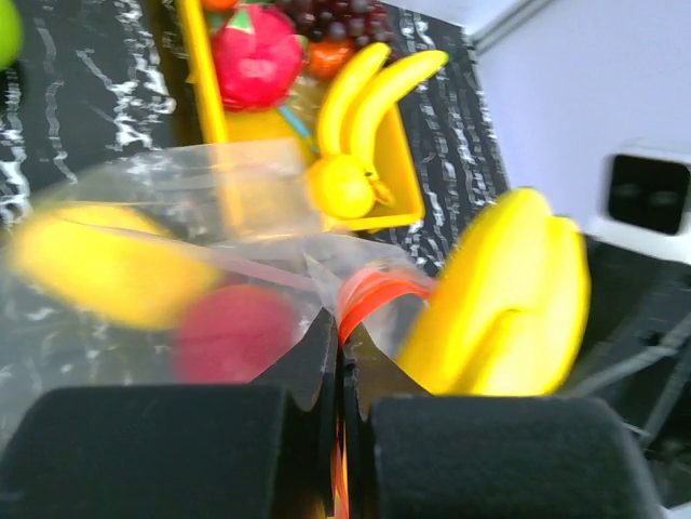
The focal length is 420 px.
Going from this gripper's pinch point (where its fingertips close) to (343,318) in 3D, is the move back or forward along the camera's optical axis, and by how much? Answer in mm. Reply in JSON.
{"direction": "back", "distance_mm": 22}

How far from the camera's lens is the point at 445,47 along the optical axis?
0.736 meters

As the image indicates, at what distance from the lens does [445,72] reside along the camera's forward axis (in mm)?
718

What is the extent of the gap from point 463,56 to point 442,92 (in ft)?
0.396

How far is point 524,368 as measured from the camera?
0.141 meters

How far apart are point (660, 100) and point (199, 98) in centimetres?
64.4

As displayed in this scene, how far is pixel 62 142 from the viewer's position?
0.369m

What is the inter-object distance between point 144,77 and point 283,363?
1.429 feet

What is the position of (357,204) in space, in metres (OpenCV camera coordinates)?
(0.012, -0.064, 0.458)

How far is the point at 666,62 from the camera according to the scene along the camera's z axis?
1.973 feet

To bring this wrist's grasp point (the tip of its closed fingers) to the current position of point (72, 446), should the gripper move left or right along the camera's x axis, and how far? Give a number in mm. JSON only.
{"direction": "left", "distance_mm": 19}

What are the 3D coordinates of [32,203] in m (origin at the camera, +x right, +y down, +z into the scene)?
(-0.263, -0.050, 0.348)

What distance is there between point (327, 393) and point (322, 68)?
502 mm

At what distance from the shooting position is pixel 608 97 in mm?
664

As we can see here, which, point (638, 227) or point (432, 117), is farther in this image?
point (432, 117)

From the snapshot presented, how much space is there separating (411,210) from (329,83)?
199 millimetres

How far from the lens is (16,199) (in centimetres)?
34.2

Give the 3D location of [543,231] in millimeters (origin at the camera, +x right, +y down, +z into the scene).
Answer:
(75, -12, 160)

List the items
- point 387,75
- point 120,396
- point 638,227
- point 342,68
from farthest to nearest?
point 342,68
point 387,75
point 638,227
point 120,396

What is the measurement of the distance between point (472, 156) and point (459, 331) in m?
0.636

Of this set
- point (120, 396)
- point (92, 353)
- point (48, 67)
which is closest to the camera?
point (120, 396)

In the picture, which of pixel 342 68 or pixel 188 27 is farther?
pixel 342 68

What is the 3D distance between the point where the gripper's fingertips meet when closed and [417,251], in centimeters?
45.3

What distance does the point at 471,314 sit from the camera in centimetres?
13.8

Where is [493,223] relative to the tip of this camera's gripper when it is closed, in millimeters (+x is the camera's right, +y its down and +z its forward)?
(55, -34, 3)

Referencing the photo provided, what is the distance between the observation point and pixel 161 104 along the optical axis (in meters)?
0.427

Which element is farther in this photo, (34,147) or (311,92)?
(311,92)
